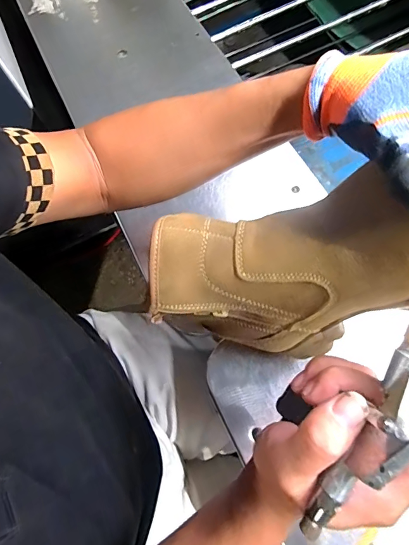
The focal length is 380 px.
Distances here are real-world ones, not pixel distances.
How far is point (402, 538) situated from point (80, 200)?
397 millimetres

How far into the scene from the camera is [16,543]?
8.58 inches

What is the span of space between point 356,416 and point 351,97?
6.81 inches

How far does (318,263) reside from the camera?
252 mm

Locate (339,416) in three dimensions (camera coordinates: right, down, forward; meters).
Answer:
(0.067, 0.070, 0.213)

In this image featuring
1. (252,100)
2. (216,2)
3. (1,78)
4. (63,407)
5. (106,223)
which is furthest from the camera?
(106,223)

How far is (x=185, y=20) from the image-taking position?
1.732 ft

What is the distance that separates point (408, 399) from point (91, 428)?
23.4cm

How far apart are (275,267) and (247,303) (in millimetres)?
44

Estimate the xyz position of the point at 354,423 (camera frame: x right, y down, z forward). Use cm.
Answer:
(7.5, 7.3, 21.3)

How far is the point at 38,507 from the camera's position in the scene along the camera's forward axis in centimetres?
24.3

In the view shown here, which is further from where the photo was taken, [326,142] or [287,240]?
[326,142]

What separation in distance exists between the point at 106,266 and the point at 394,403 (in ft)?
3.662

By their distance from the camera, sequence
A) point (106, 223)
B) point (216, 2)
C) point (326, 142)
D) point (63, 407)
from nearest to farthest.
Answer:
point (63, 407) → point (326, 142) → point (216, 2) → point (106, 223)

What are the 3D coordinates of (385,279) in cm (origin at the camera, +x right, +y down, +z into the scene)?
(10.4, 0.1, 23.0)

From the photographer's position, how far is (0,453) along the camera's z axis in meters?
0.222

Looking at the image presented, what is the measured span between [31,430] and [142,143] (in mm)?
208

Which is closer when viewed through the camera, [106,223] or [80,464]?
[80,464]

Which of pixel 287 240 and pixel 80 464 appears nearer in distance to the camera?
pixel 287 240

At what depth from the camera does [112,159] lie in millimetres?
297

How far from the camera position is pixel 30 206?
25.9cm

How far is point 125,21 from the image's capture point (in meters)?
0.536

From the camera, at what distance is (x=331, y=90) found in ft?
0.734
